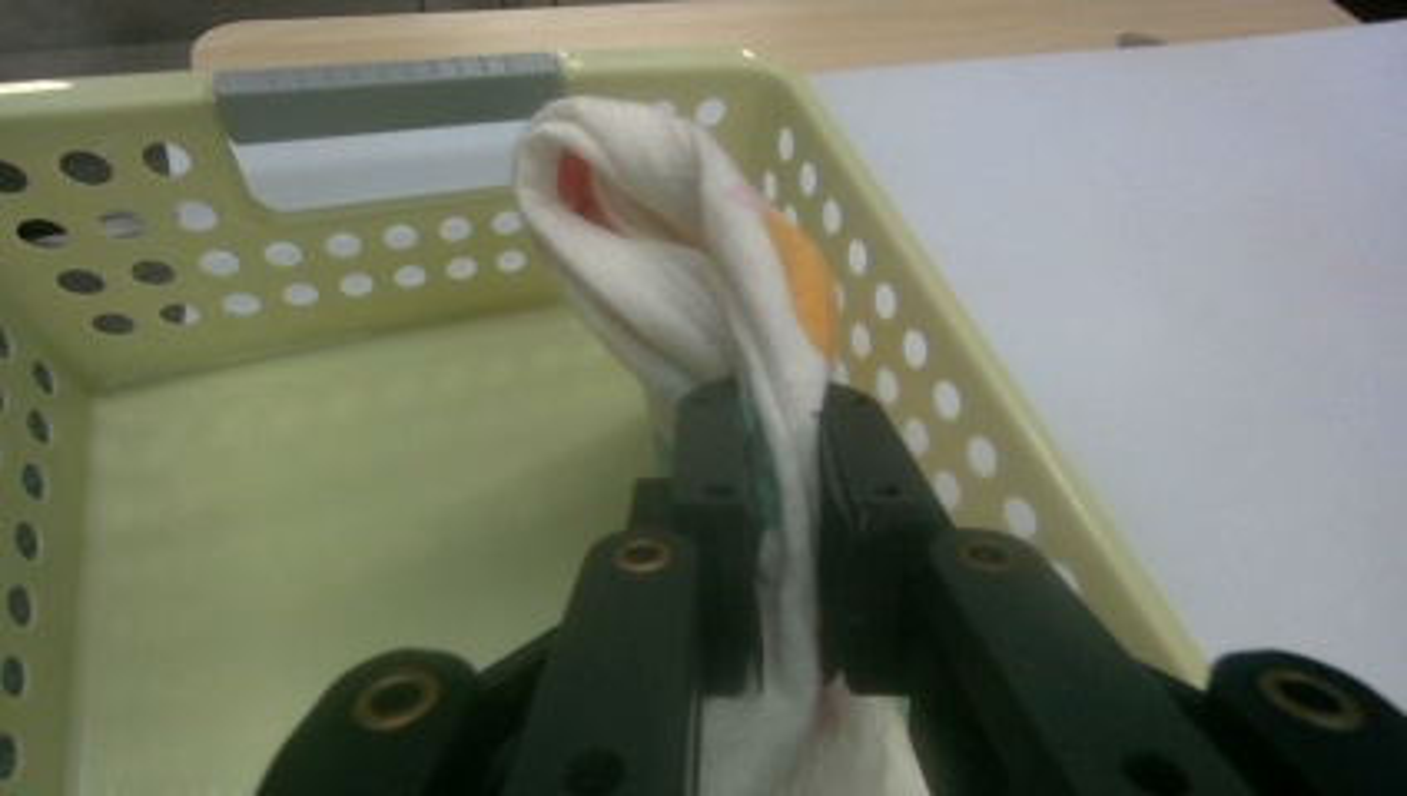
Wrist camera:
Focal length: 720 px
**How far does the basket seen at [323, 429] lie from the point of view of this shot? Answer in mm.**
It's roughly 205 mm from the lens.

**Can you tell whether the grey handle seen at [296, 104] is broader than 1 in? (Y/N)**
N.

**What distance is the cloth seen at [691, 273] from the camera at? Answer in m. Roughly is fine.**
Around 0.11 m.

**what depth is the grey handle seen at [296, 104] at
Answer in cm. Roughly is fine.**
16 cm, roughly.

